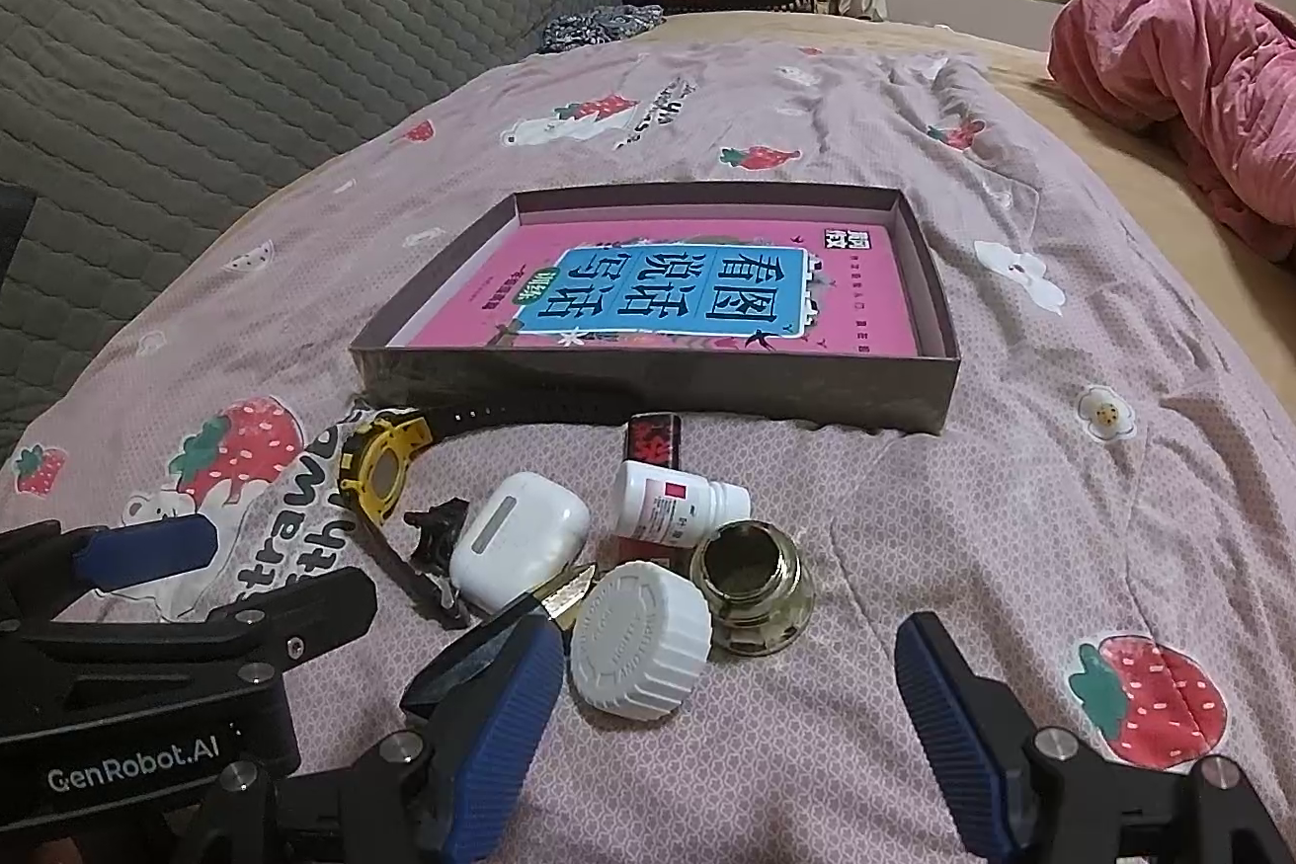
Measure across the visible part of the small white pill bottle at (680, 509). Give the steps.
Physical size ≈ 2.7 cm
Endpoints: (672, 548), (688, 473)
Size in the image = √((688 − 672)² + (548 − 473)²) = 77 px
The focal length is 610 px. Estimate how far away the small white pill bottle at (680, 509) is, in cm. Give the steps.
Depth = focal length × physical size / size in the image = 610 × 2.7 / 77 = 21.4 cm
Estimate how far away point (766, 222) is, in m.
0.417
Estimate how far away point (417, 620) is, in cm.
20.6
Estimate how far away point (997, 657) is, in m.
0.186
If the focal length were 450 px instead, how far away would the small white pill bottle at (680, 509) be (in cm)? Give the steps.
Depth = focal length × physical size / size in the image = 450 × 2.7 / 77 = 15.8 cm
